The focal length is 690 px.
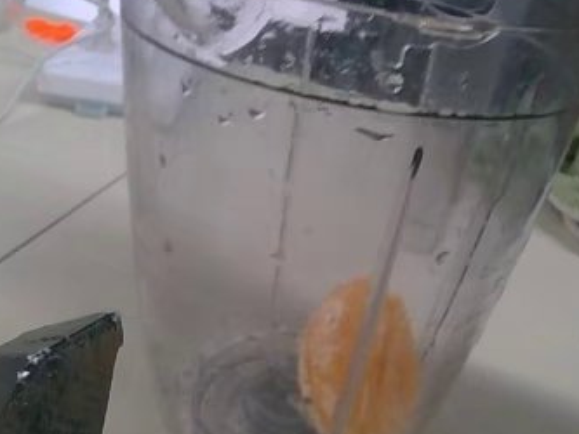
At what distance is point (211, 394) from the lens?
0.647 ft

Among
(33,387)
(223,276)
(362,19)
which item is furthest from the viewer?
(223,276)

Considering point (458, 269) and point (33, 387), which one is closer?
point (33, 387)

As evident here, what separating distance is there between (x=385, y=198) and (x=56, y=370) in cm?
9.0

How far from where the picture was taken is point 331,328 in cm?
17.3

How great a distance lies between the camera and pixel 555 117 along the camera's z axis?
15.4 cm

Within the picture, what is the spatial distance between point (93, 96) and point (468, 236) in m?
0.400

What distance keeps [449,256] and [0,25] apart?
1.886 ft

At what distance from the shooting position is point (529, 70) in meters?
0.139

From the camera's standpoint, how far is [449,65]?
13.3cm

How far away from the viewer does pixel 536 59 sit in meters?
0.138

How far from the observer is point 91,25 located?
656mm

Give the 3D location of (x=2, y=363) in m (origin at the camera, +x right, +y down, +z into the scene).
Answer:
(-0.030, 0.016, 0.071)

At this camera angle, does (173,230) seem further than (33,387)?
Yes

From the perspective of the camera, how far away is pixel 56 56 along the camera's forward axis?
559 mm

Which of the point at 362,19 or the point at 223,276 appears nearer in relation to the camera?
the point at 362,19

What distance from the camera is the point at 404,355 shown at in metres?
0.189

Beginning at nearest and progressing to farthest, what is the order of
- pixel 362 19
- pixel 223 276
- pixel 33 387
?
pixel 33 387, pixel 362 19, pixel 223 276

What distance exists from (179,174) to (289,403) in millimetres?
74

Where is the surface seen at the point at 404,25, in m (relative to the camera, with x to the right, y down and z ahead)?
(0.021, -0.035, 0.128)

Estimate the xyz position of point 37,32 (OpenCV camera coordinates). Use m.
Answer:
(-0.232, -0.169, 0.651)
